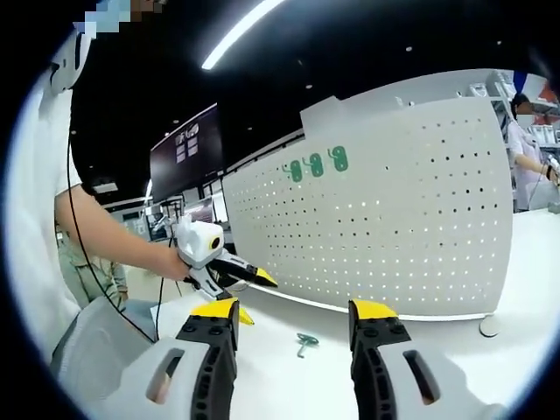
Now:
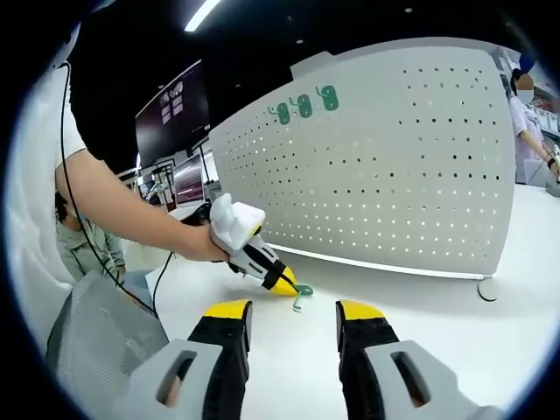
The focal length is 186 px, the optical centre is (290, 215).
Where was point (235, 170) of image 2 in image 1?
[248, 220]
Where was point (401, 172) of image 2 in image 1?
[405, 229]
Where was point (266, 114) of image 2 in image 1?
[279, 170]
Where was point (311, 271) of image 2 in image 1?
[318, 323]
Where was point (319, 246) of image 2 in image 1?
[327, 297]
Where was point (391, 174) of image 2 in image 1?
[396, 231]
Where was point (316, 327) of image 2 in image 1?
[321, 372]
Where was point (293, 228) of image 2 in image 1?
[302, 280]
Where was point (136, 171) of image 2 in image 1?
[145, 201]
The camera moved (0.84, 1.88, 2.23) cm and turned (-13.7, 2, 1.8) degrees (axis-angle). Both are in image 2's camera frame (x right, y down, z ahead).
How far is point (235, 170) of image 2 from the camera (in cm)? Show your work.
In image 1: (248, 220)
Lens distortion: small
Without the rotation = (248, 220) rotated by (13.7, -2, -1.8) degrees = (240, 176)
Shift in y = 176 - 170 = 6 px, too small to triangulate
Estimated depth ~ 48.4 cm
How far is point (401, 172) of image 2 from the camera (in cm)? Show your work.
In image 1: (405, 229)
Lens distortion: too large to triangulate
Estimated depth ~ 23.5 cm
